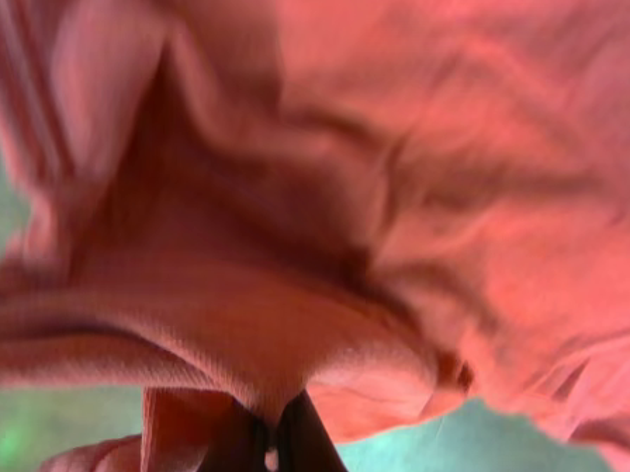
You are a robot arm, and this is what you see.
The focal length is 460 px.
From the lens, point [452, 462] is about 0.231 m away.
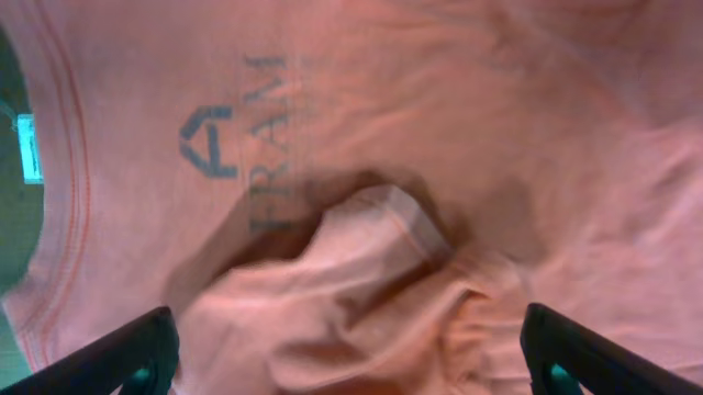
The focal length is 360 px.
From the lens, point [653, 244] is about 0.227 m away.
